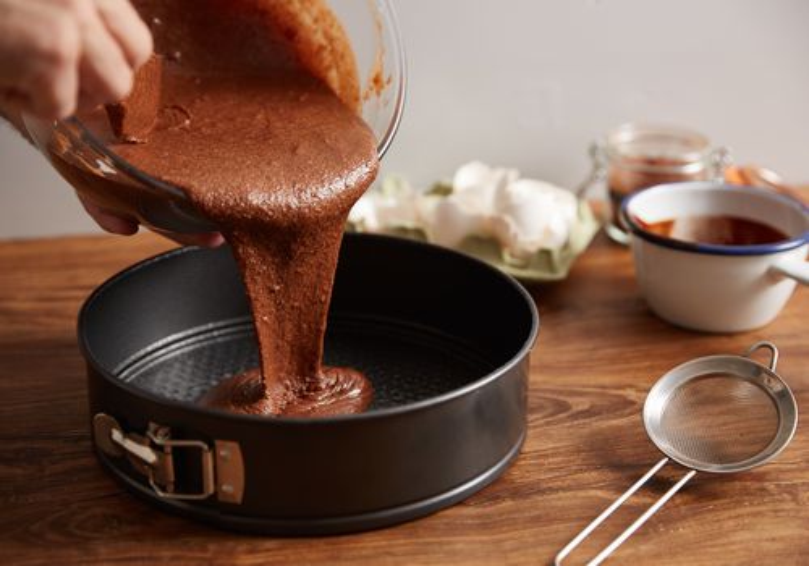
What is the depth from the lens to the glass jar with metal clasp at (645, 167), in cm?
114.0
